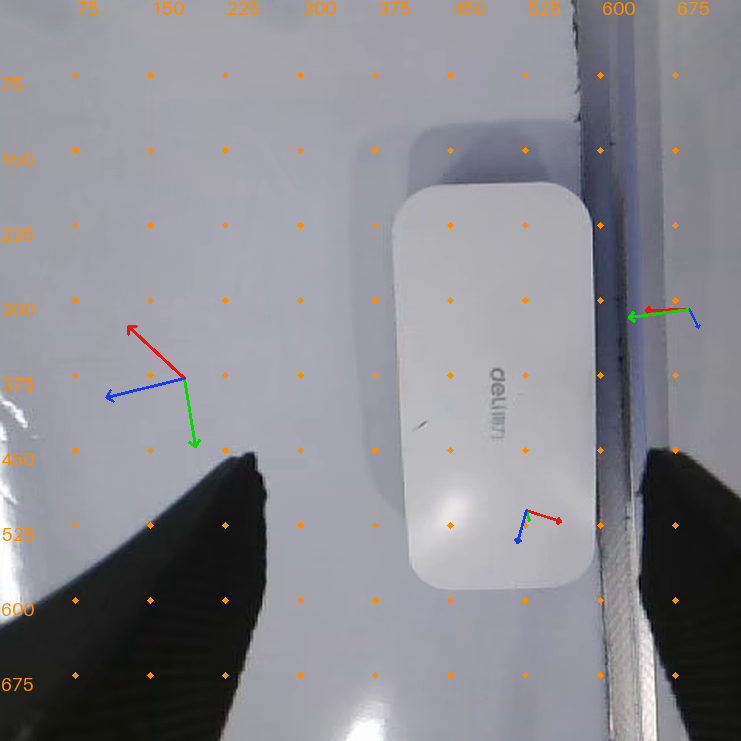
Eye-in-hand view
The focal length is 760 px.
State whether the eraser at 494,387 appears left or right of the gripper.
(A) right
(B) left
A
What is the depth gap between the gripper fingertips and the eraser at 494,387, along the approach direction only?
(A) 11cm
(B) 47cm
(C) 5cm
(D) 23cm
A
